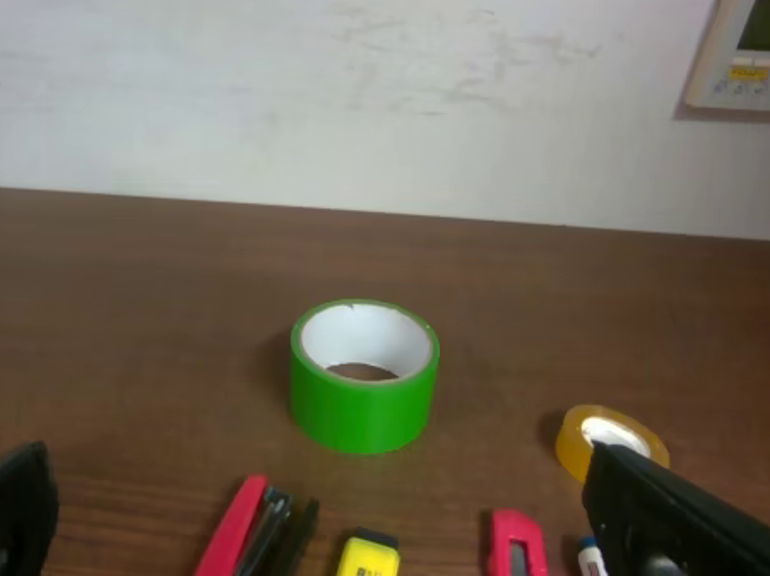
Input: On a slide of this picture viewed from its printed side, which way from the green tape roll at x=361, y=416 is the yellow tape roll at x=594, y=423, left or right?
Output: right
Input: Seen from the wrist camera, if the gripper carried a box over to the yellow tape roll at x=594, y=423, which way would the gripper move, left or right?
Output: right
